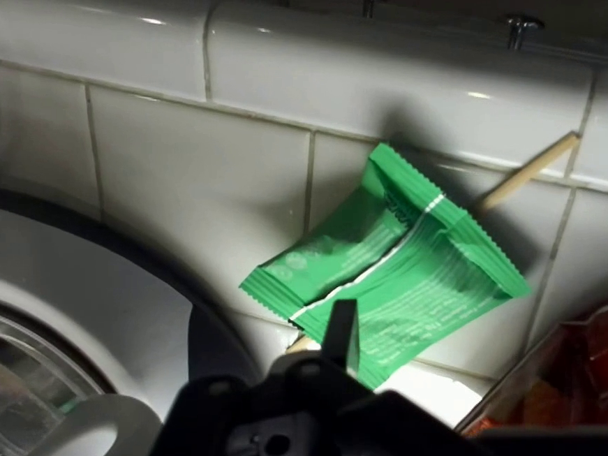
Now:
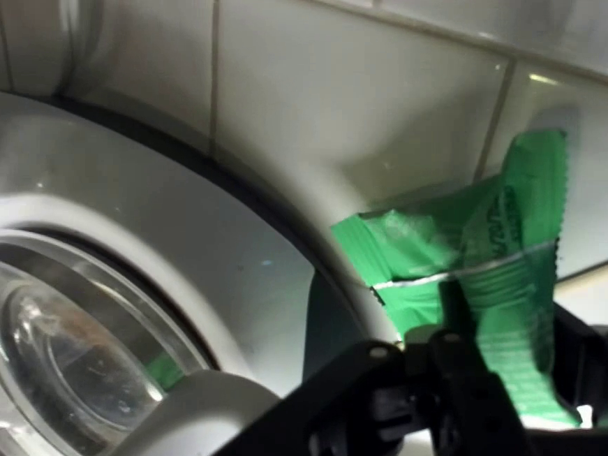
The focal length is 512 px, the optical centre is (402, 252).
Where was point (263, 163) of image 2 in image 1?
[145, 224]
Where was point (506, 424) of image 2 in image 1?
on the gripper
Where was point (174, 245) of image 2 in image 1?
[69, 299]
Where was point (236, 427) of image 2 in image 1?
[115, 433]
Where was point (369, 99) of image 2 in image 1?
[217, 168]
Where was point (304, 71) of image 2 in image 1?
[164, 151]
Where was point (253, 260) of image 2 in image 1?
[139, 304]
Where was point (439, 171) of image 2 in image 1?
[279, 218]
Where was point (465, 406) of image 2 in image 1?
on the gripper
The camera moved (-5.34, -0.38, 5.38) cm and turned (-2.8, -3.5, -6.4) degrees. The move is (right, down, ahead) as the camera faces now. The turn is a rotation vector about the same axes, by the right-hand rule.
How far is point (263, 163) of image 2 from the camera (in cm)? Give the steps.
Same point in image 1: (145, 224)
Lens distortion: small
Corrected for the turn = (145, 224) rotated by (2.8, 3.5, 6.4) degrees = (188, 174)
Disparity in x = 188 − 263 = -75 px
Pixels from centre = 188 − 402 = -214 px
Depth = (focal length × move right − pixels from centre × move ahead) ÷ disparity = (512 × (-5.34) − (-214) × 5.38) ÷ (-75) = (-2734.08 − (-1151.32)) ÷ (-75) = -1582.76 ÷ (-75) = 21.1 cm
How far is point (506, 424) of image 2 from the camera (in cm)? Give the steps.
Same point in image 1: it moves with the camera, so can't triangulate
Estimated depth ≈ 8.9 cm
